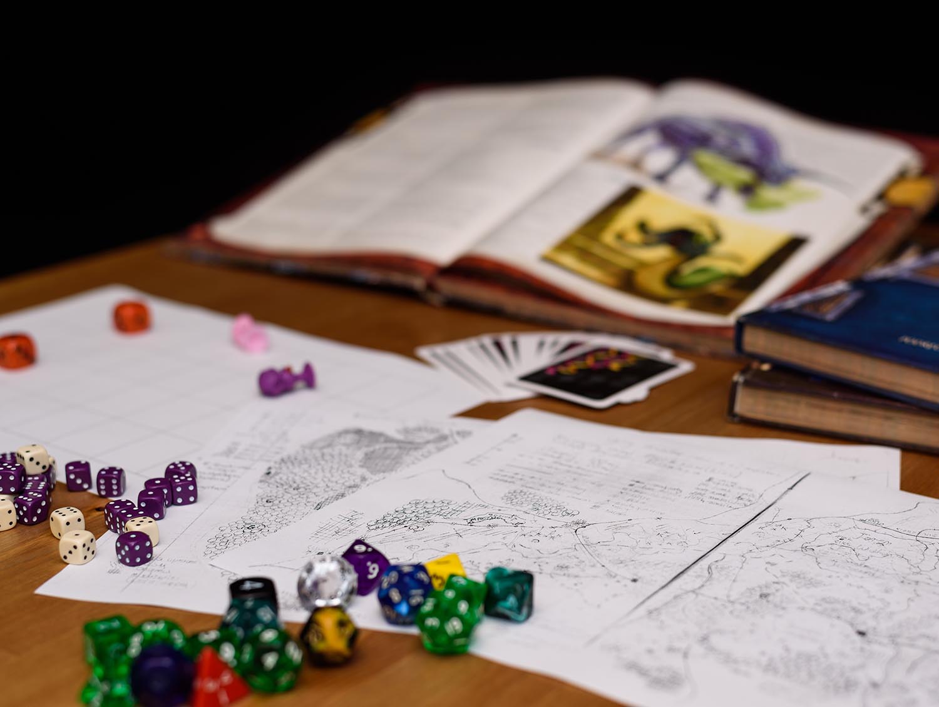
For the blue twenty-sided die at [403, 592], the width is 2cm.
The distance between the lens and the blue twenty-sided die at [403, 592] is 55cm.
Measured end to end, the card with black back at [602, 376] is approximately 8cm.
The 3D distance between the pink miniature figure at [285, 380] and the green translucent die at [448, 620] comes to 22cm.
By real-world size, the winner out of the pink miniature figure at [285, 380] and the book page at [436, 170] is the book page.
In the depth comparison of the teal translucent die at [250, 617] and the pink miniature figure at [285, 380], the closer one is the teal translucent die.
